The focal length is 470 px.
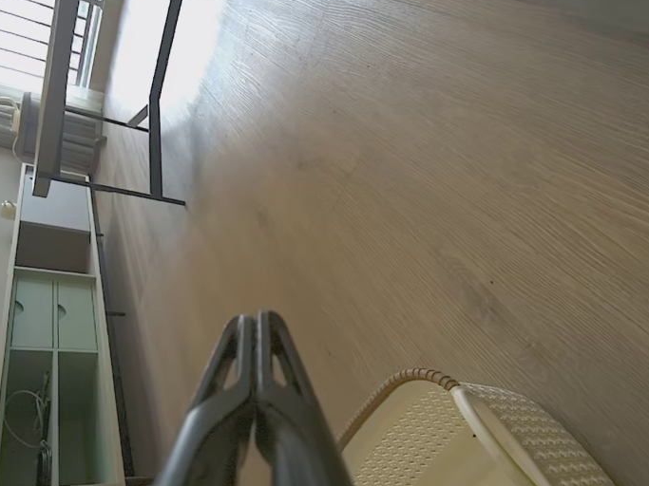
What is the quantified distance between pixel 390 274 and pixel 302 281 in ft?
0.760

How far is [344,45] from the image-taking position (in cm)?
89.4

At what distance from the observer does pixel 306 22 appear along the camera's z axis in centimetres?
102.5

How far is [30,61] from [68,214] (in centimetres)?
169.7

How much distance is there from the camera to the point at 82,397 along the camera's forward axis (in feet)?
5.349

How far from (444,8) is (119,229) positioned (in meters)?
2.051

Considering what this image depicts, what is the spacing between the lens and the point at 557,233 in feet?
1.712

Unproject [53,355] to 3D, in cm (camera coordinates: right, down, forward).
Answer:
(-91.3, 38.4, 148.1)

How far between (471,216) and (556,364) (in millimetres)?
194

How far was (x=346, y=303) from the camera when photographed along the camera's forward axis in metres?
0.786

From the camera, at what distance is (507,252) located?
22.20 inches

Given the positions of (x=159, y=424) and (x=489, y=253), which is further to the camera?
(x=159, y=424)

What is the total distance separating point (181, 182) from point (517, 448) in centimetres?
143.7

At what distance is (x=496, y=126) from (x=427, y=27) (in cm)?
22.4

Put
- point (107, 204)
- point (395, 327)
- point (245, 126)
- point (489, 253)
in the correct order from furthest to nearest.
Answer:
1. point (107, 204)
2. point (245, 126)
3. point (395, 327)
4. point (489, 253)

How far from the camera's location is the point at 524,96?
0.576 metres

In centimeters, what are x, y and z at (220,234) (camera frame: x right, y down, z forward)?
(-27.9, -2.2, 125.8)

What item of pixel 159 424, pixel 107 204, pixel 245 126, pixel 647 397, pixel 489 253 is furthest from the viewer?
pixel 107 204

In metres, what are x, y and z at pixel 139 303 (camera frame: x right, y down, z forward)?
(-0.750, 0.246, 1.838)

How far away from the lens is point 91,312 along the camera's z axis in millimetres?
1711

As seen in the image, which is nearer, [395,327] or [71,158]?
[395,327]

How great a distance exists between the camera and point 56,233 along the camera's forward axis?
198.5cm

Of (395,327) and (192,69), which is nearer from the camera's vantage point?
(395,327)
